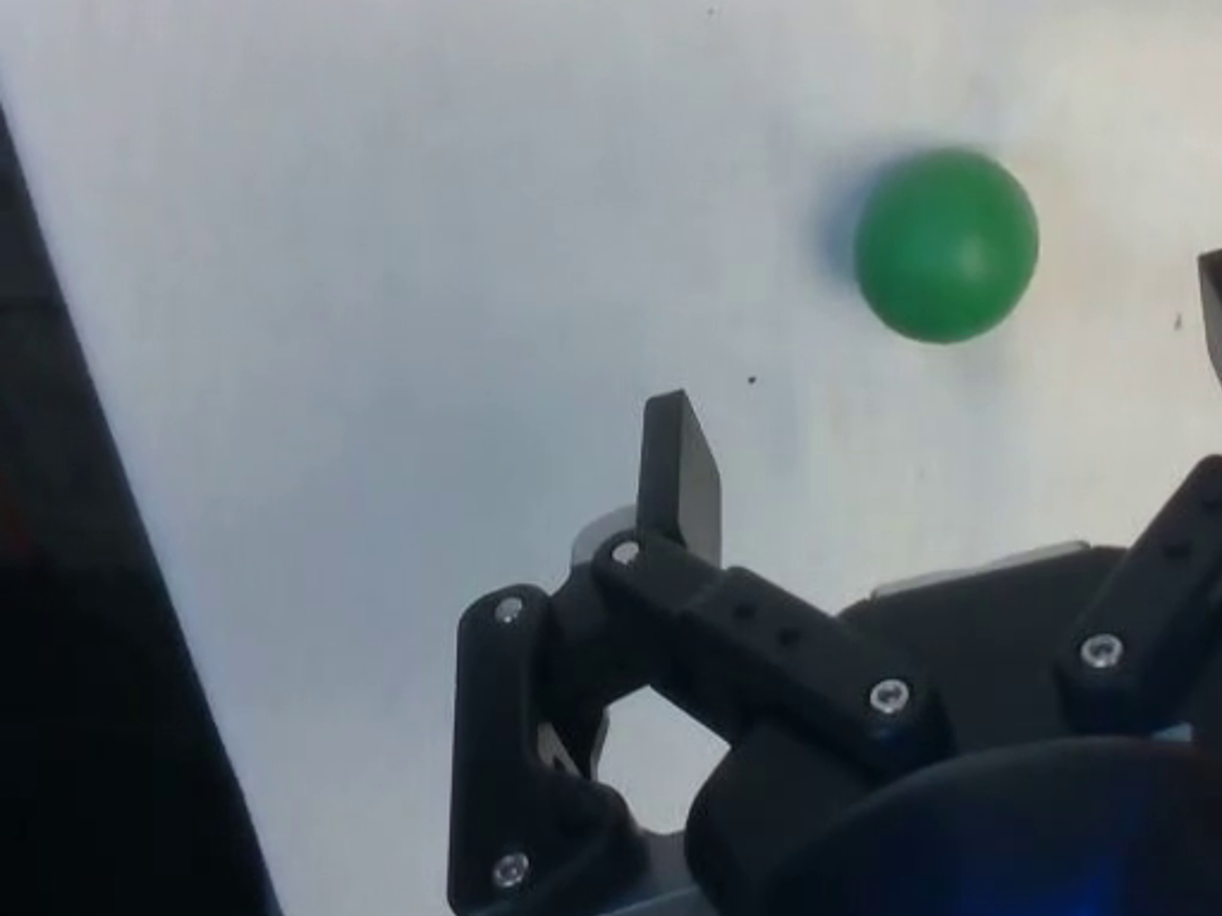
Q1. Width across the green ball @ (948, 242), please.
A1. 1.6 inches.

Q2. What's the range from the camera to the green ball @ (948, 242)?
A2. 12.7 inches.

